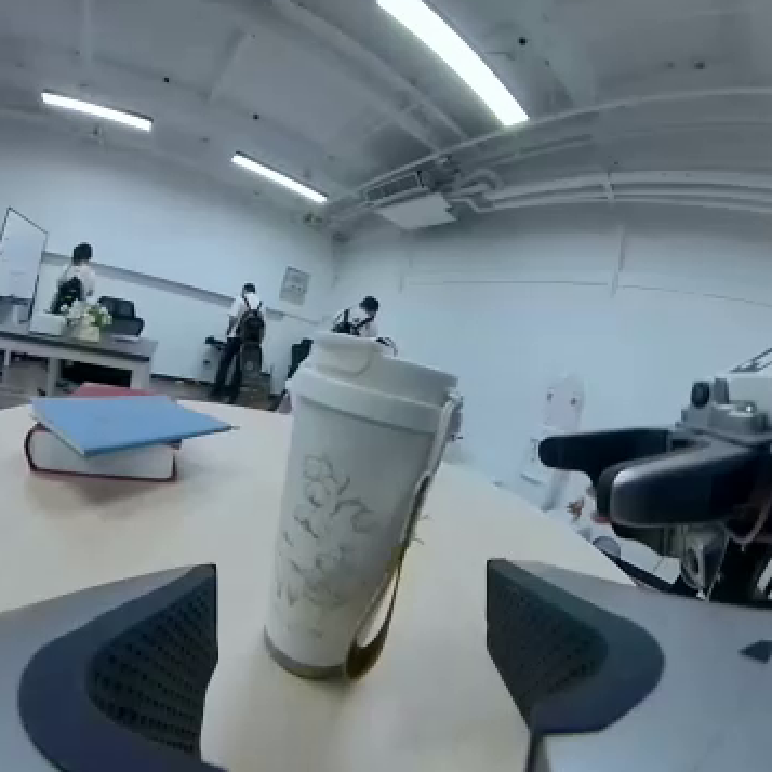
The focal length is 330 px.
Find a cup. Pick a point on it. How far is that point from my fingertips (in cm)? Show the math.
Where the fingertips would meet: pixel (381, 559), depth ~ 11.0 cm
Cup: pixel (349, 507), depth ~ 14.5 cm
Forward = object depth - fingertip depth = 14.5 - 11.0 = 3.5 cm
Right of the fingertips ~ -1.3 cm
Down from the fingertips ~ -0.9 cm
Distance = sqrt(forward**2 + right**2 + down**2) = sqrt(3.5**2 + (-1.3)**2 + (-0.9)**2) = 3.8 cm
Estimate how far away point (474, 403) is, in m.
3.35
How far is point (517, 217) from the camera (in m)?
3.15
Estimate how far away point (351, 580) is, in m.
0.15
